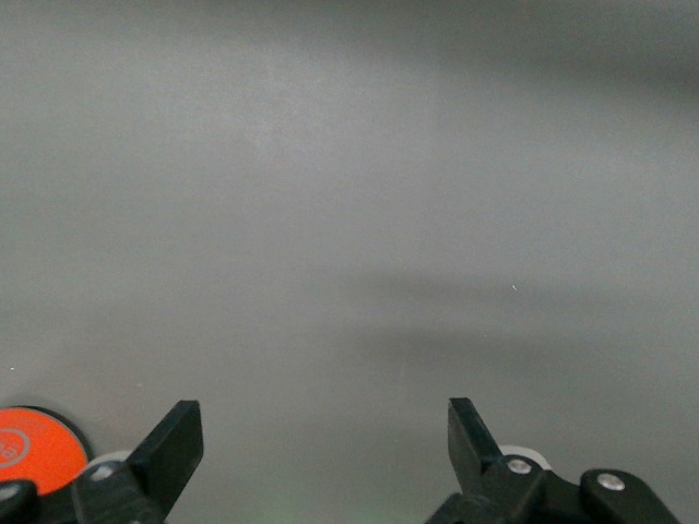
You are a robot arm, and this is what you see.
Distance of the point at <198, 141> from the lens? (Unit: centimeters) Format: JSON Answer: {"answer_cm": 53.9}
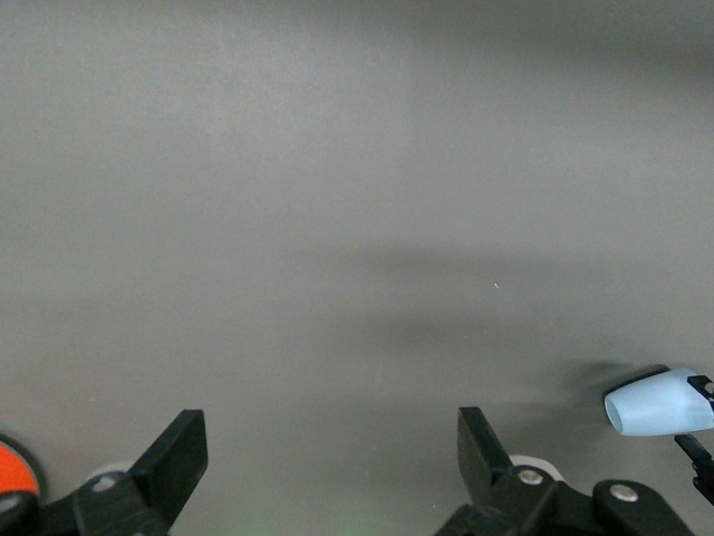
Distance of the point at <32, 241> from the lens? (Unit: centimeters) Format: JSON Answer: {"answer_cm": 51.3}
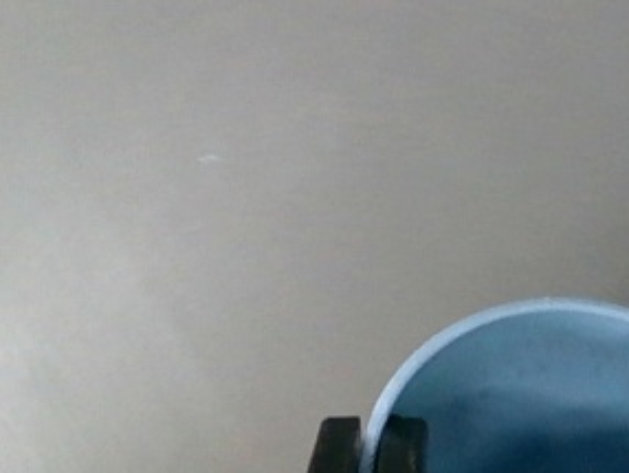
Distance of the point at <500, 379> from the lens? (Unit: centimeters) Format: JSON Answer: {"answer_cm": 18.0}
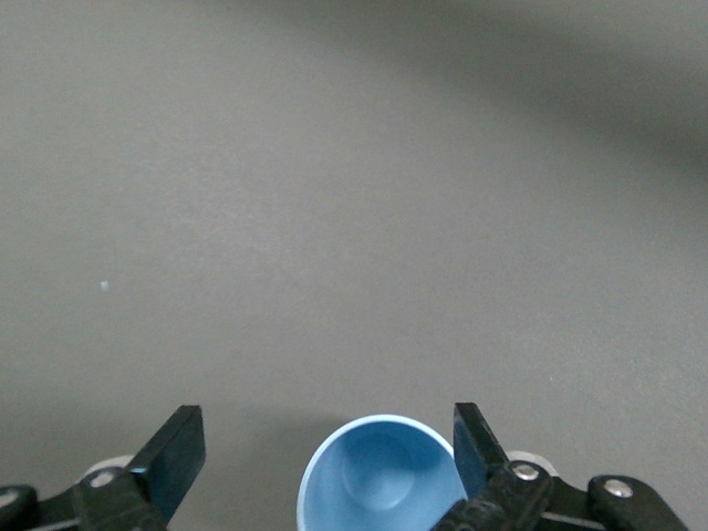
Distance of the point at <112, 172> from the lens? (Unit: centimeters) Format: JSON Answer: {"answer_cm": 35.3}
